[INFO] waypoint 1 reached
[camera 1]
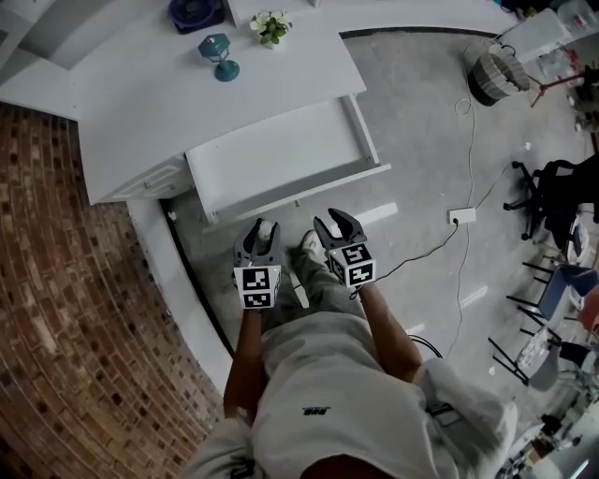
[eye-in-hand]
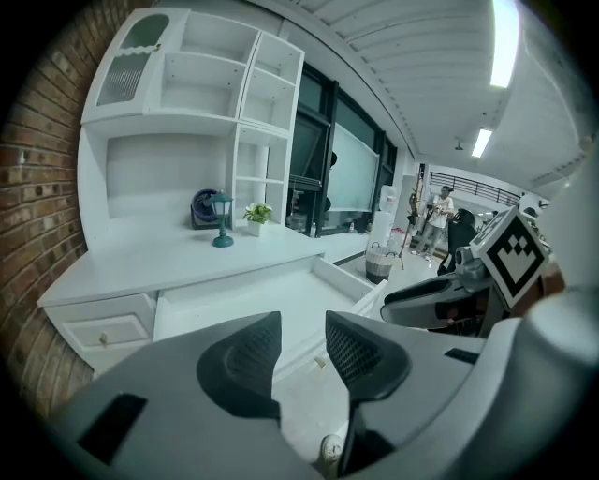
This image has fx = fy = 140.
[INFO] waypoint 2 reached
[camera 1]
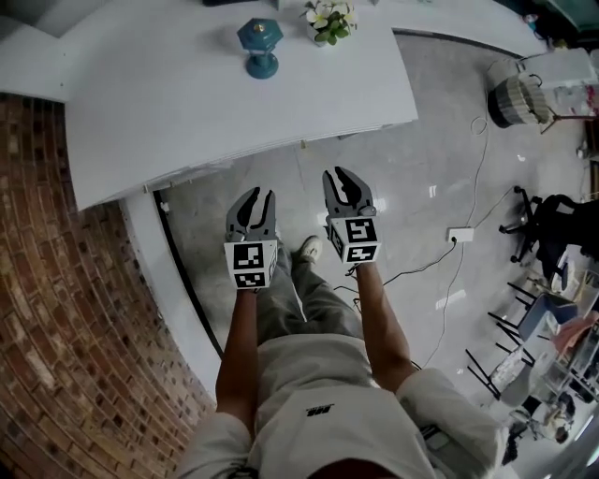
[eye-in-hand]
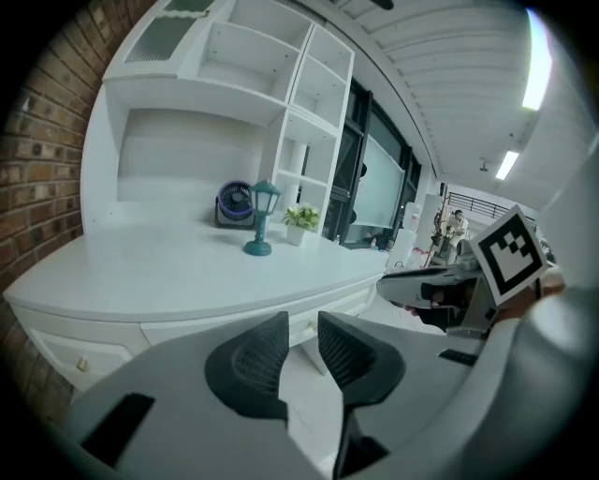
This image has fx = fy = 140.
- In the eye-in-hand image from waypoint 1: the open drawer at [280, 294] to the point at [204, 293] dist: 0.24 m
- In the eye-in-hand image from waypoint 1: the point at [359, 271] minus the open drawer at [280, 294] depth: 1.50 m
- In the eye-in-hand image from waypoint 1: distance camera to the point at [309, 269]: 0.61 m
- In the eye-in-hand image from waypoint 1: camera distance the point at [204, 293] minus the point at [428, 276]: -1.66 m
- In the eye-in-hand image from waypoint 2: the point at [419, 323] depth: 1.17 m
